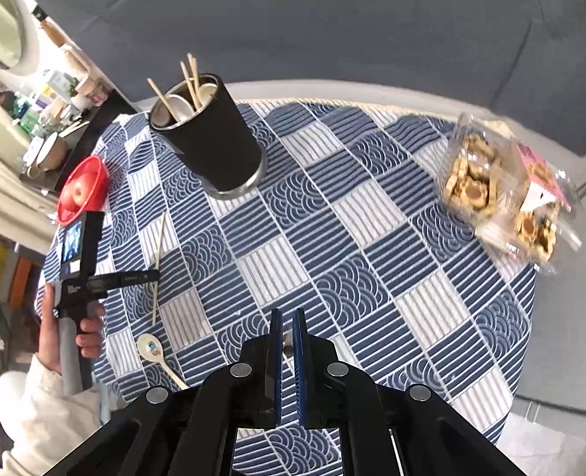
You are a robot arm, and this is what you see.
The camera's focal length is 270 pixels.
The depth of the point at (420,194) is 13.1 in.
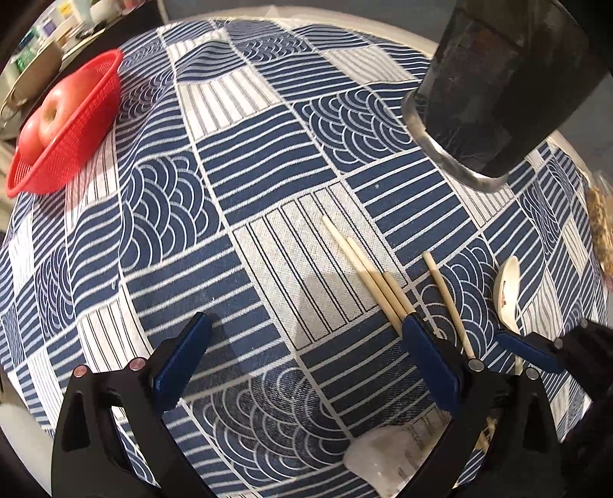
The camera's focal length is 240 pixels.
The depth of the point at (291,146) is 5.6 in.
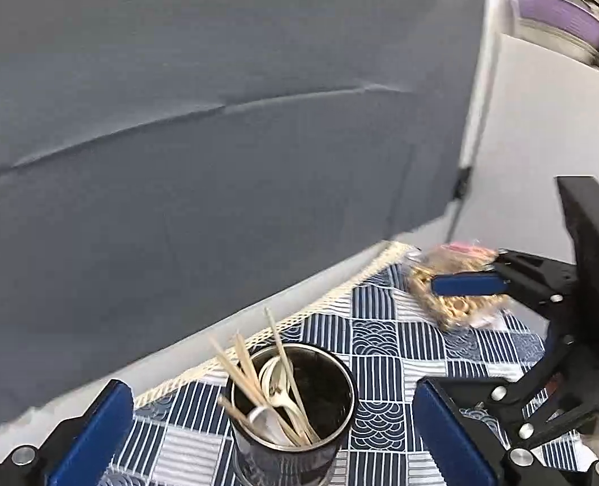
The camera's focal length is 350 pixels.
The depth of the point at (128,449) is 12.8 in.
